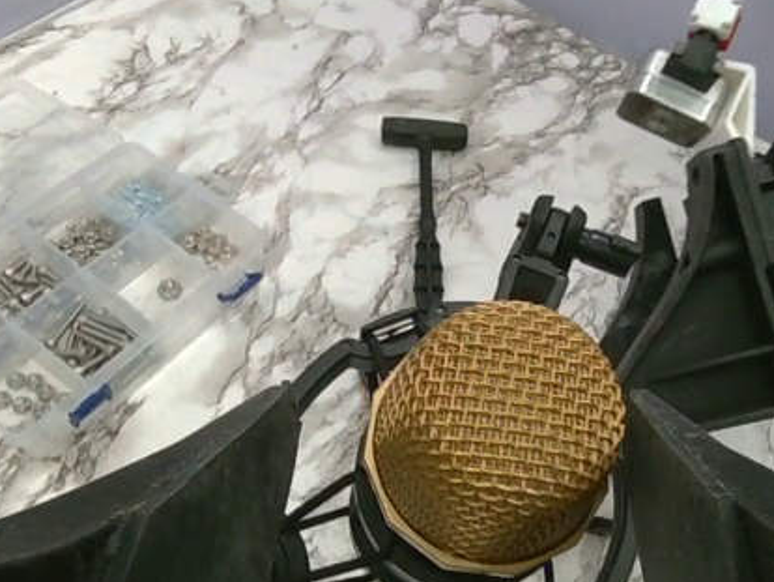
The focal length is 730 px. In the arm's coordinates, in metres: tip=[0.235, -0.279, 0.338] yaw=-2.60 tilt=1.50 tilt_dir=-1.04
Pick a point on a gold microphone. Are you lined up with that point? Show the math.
Gold microphone: at (498, 418)
Where the gripper would land if it went straight down: (457, 408)
Error right in the image ~ 0.003 m
Error up in the image ~ -0.014 m
Image right, in the arm's axes = (cos(yaw), sin(yaw)) = (cos(-2.60), sin(-2.60)) = (-0.857, -0.516)
Image up, in the arm's axes = (-sin(yaw), cos(yaw)) = (0.516, -0.857)
Move = error right * image right + error up * image up = 0.003 * (-0.857, -0.516) + (-0.014) * (0.516, -0.857) = (-0.010, 0.010) m
New position = tip + move = (0.235, -0.279) + (-0.010, 0.010) = (0.225, -0.269) m
Length of the move = sqrt((-0.010)**2 + 0.010**2) = 0.014 m
Lined up (within 0.02 m)? 0.014 < 0.02, so yes
